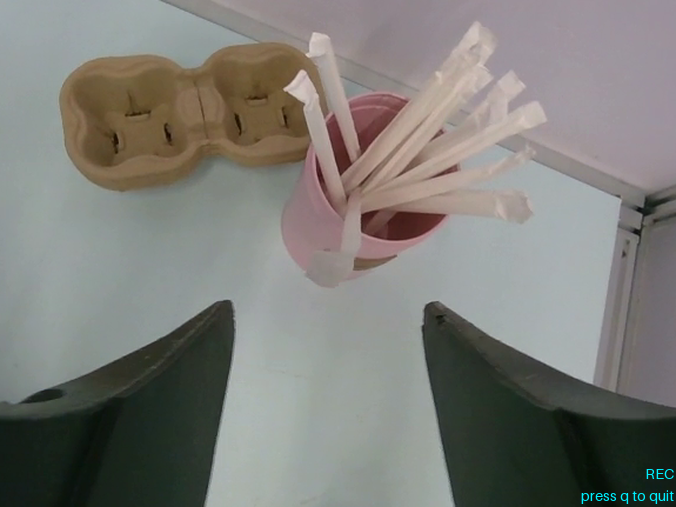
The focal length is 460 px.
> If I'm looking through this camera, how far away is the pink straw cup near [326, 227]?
0.318 meters
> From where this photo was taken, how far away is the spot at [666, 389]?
0.478 meters
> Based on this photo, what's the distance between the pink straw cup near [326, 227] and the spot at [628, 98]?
0.339 meters
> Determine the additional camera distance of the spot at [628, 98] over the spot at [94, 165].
0.094 meters
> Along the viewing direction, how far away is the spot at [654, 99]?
0.435 meters
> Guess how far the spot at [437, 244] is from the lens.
0.471 meters
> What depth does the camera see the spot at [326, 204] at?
0.291 meters
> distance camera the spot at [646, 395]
0.496 meters
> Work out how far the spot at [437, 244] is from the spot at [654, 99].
0.242 meters
